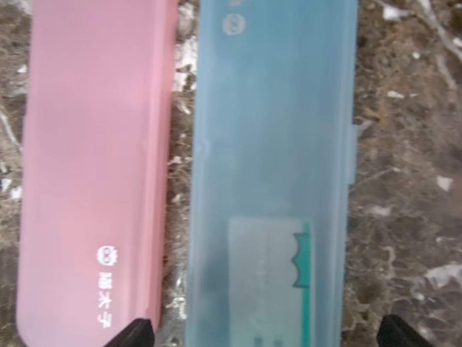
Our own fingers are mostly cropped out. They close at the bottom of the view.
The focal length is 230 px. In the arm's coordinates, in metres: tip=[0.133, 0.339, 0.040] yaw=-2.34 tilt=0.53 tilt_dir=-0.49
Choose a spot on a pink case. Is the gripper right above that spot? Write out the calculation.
Pink case: pixel (95, 152)
Going straight down, the gripper lands at: (266, 317)
Gap right in the image ~ -0.088 m
Gap up in the image ~ 0.074 m
Image right, in the arm's axes = (cos(yaw), sin(yaw)) = (cos(-2.34), sin(-2.34)) = (-0.696, -0.718)
Image up, in the arm's axes = (-sin(yaw), cos(yaw)) = (0.718, -0.696)
Move = gap right * image right + gap up * image up = -0.088 * (-0.696, -0.718) + 0.074 * (0.718, -0.696) = (0.114, 0.012) m
New position = tip + move = (0.133, 0.339) + (0.114, 0.012) = (0.247, 0.351) m
Distance to move = sqrt(0.114**2 + 0.012**2) = 0.115 m
Lined up (within 0.02 m)? 0.115 >= 0.02, so no
